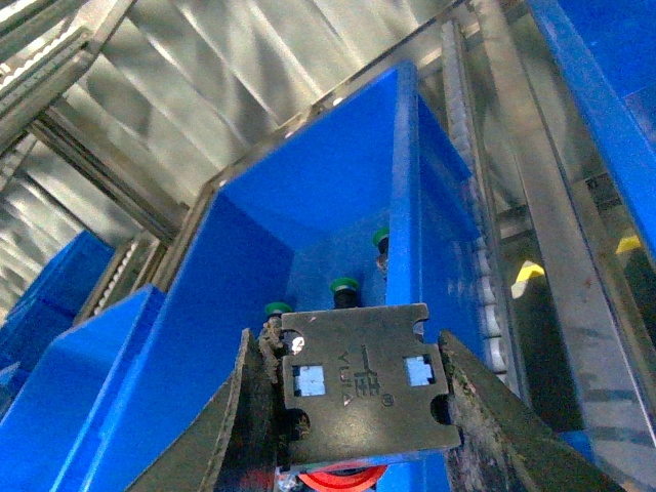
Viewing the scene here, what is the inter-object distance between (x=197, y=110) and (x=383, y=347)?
1.262 m

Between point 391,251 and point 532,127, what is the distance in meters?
0.316

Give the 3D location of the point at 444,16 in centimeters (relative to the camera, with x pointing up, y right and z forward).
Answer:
(50.4, 25.1, 87.1)

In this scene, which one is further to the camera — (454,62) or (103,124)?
(103,124)

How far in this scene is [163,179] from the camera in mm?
1391

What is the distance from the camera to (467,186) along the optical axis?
0.499 meters

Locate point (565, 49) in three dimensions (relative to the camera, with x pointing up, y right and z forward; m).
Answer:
(0.133, 0.157, 0.267)

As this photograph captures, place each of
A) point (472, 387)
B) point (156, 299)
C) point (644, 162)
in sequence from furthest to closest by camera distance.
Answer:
1. point (156, 299)
2. point (644, 162)
3. point (472, 387)

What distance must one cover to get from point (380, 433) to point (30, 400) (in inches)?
35.20

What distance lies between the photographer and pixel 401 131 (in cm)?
36.0

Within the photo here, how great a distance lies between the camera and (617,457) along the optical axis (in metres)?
0.240

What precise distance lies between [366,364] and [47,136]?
1.242m

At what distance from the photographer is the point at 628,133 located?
19.7 centimetres

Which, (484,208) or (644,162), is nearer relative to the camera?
(644,162)

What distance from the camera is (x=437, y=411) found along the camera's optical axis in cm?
8.8

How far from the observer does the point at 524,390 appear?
1.103 ft

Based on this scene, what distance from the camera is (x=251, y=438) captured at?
0.066 m

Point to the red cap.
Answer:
(333, 478)
